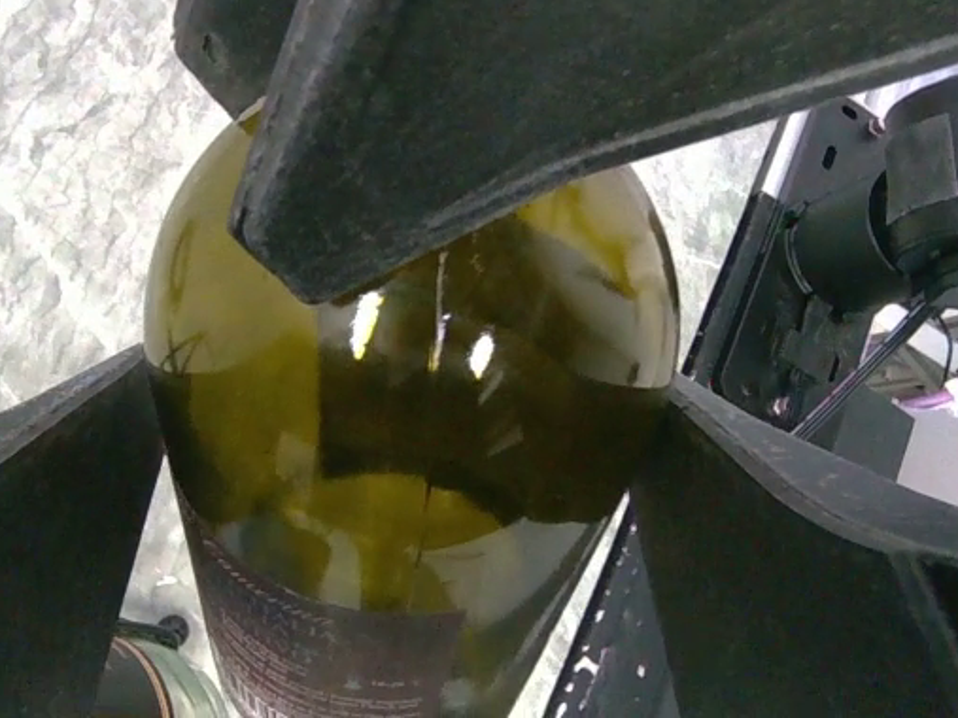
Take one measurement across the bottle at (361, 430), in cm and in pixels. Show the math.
Physical size ~ 6.3 cm
Opposite edges: (158, 397), (630, 474)
Apparent size = sqrt((630 - 158)**2 + (474 - 397)**2) = 478 px
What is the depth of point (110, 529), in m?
0.122
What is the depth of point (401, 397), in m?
0.090
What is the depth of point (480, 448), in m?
0.094
